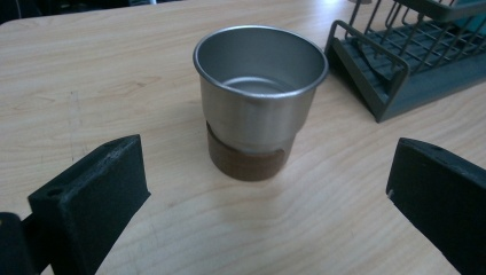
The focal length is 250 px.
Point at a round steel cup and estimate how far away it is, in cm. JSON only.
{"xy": [259, 97], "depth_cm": 12.1}
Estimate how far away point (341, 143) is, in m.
0.216
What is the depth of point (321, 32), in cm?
35.7
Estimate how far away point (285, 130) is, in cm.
14.7
